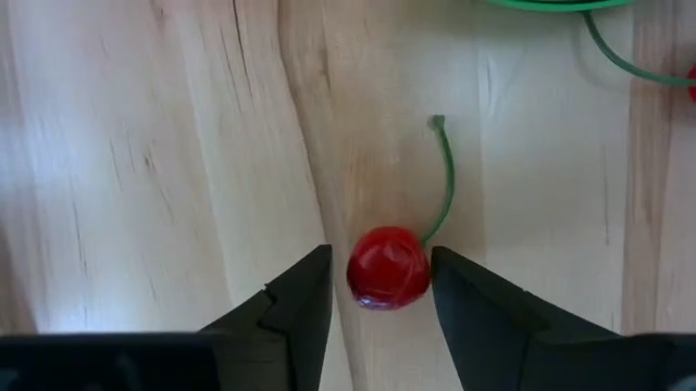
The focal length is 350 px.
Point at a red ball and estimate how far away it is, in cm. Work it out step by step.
Location: (387, 264)
Endpoints: (348, 268), (429, 268)
Span in pixels = 429 - 348 = 81 px
Actual span ≈ 2.4 cm
Distance from the camera = focal length × actual span / span in pixels = 350 × 2.4 / 81 = 10.4 cm
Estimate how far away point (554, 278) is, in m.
0.12
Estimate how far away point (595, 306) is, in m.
0.12
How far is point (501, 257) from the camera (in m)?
0.12
